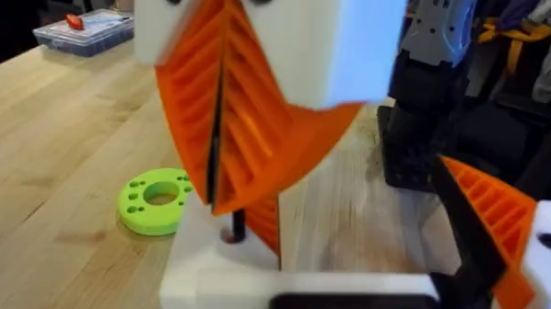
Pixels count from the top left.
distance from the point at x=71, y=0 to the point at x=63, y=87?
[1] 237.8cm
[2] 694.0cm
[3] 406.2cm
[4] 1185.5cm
[1] 237.8cm
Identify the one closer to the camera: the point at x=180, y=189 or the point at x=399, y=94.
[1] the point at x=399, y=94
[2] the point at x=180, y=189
[2] the point at x=180, y=189
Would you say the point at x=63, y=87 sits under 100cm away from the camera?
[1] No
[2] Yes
[2] Yes
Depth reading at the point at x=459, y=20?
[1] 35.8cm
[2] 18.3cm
[1] 35.8cm
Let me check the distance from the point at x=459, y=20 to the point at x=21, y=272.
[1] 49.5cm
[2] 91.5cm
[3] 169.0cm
[1] 49.5cm
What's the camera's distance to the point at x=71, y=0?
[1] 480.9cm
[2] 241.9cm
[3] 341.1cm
[2] 241.9cm
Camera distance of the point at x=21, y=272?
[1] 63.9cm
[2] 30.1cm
[2] 30.1cm
